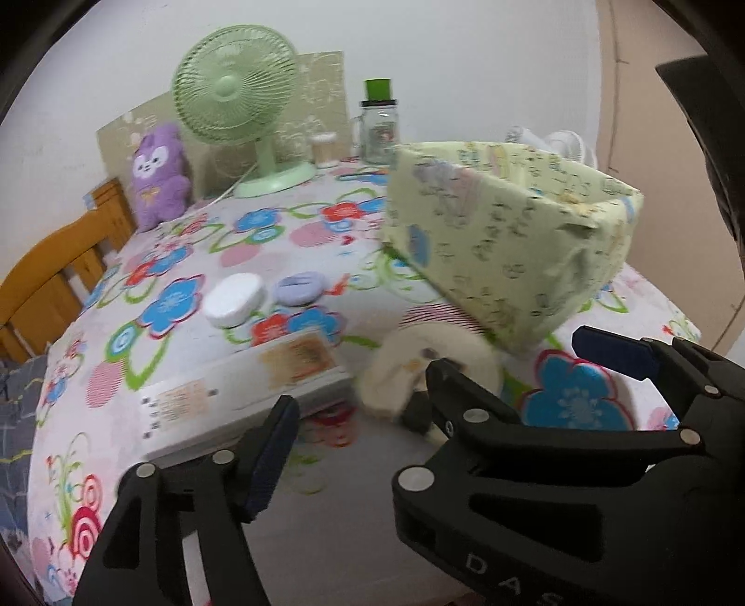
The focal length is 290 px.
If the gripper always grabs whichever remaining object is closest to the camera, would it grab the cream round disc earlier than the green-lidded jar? Yes.
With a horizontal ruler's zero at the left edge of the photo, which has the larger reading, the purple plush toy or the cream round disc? The cream round disc.
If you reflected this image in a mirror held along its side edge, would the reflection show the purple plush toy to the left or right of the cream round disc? Right.
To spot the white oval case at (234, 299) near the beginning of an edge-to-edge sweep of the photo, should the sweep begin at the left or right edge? Left.
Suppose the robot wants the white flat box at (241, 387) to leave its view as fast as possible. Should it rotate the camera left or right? Right.
